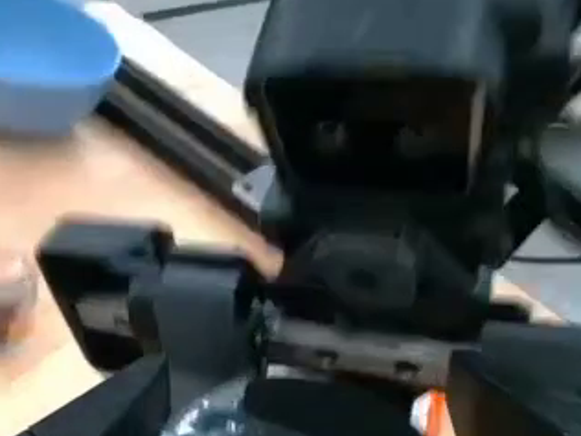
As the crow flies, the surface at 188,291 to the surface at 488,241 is 7.5 centimetres.
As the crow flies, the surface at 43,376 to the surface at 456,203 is 26.6 centimetres.
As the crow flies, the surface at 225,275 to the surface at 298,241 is 2.2 centimetres.
